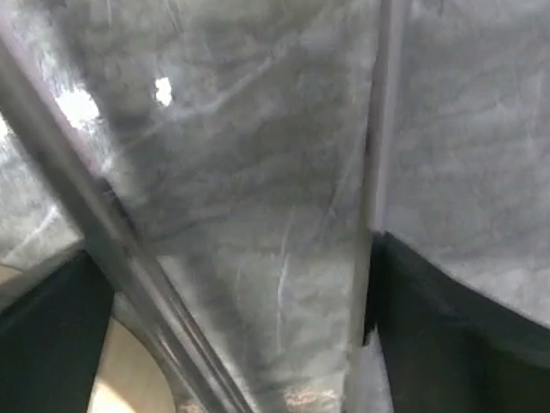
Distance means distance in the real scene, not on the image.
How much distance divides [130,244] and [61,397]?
1.94 inches

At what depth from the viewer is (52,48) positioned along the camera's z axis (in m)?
0.125

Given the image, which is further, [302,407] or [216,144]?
[302,407]

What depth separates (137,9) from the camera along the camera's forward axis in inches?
4.74

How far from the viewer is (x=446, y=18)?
0.122m

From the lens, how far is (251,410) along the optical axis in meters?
0.186

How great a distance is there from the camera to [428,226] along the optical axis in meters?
0.149

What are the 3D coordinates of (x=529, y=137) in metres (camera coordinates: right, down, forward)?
(0.059, -0.016, 0.136)

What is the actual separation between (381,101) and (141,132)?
5.6 cm

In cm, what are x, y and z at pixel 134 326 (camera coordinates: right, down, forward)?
(-4.0, 3.4, 16.6)

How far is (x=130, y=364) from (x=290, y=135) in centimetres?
7.7

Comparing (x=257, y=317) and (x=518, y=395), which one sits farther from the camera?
(x=257, y=317)

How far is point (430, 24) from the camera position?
0.122 m

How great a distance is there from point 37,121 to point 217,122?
4.2 cm

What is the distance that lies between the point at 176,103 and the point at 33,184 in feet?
0.141

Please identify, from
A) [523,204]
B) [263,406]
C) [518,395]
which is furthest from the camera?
[263,406]

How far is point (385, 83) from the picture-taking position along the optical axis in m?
0.129

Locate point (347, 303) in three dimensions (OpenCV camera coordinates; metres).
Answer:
(0.020, 0.026, 0.163)

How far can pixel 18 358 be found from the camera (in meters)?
0.091

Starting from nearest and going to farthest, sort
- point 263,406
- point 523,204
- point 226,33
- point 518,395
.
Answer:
point 518,395 → point 226,33 → point 523,204 → point 263,406

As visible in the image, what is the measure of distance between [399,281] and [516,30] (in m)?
0.059

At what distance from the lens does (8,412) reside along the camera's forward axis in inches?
3.46

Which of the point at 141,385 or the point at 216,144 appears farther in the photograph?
the point at 141,385
